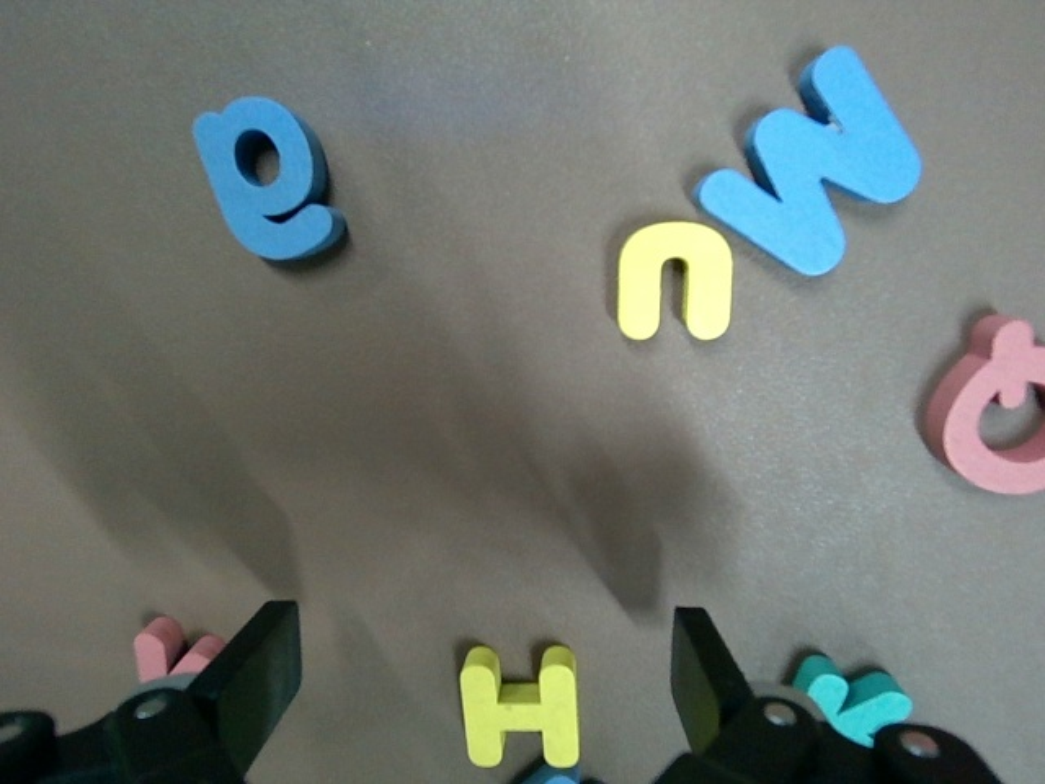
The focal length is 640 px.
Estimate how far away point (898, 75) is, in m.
0.126
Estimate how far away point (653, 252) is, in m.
0.131
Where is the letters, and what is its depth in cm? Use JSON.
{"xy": [520, 704], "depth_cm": 16.1}
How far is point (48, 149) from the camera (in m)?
0.142
